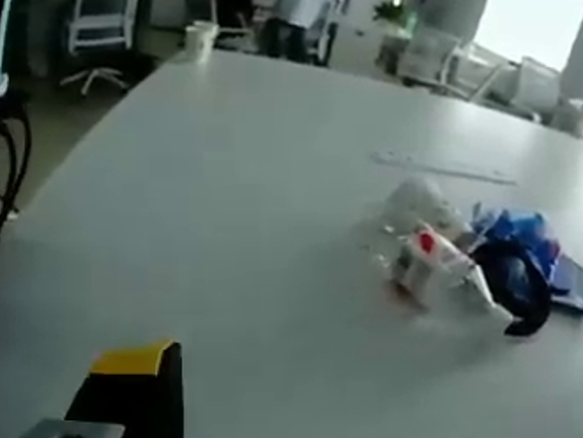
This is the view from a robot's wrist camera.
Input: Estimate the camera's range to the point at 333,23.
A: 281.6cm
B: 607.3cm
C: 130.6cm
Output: A
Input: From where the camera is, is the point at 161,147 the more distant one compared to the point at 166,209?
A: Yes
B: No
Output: A
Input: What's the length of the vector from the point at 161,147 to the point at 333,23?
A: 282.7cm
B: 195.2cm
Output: A
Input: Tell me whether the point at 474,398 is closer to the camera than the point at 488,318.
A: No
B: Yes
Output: B
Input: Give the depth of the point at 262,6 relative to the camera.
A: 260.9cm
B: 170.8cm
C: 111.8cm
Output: A
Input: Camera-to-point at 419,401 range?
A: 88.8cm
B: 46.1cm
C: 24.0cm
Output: C
